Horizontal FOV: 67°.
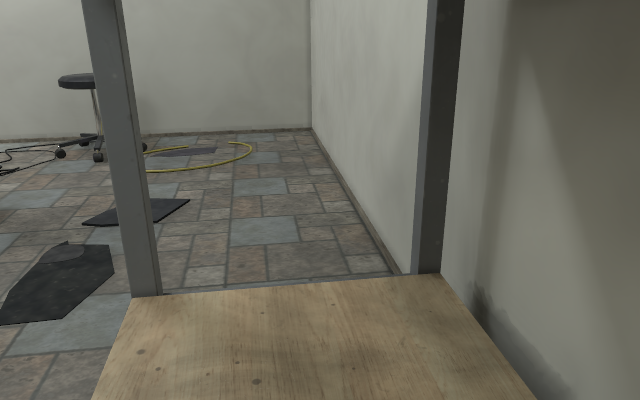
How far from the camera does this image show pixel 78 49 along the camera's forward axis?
2778 mm

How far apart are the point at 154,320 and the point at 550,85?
0.660 meters

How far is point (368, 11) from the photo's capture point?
1.527 metres

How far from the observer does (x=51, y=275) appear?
4.492 ft

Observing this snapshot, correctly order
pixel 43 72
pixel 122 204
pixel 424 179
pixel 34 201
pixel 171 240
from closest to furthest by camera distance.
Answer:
pixel 122 204 → pixel 424 179 → pixel 171 240 → pixel 34 201 → pixel 43 72

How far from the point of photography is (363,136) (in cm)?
169.8

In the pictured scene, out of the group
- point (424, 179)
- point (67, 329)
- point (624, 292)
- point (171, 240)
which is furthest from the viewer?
point (171, 240)

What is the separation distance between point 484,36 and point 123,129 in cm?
59.1

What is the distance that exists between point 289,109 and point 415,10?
6.615ft

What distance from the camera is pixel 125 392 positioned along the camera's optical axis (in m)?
0.599

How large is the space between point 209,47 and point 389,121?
1869 millimetres

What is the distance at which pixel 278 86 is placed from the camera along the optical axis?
301.3 centimetres

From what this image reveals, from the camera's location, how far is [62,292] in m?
1.283

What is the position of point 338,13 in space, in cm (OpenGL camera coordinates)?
(7.8, 78.5, -202.1)

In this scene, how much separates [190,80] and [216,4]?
0.469 m

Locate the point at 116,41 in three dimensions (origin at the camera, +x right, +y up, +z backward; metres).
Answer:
(-0.283, 0.220, -0.667)

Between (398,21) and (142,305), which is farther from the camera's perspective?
(398,21)

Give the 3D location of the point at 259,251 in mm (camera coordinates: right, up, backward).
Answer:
(-190, -162, -1506)

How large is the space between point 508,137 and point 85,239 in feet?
4.574

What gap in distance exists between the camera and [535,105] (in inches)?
26.04

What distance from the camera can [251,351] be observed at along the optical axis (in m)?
0.671

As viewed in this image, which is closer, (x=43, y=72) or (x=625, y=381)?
(x=625, y=381)

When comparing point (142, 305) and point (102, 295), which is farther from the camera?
point (102, 295)
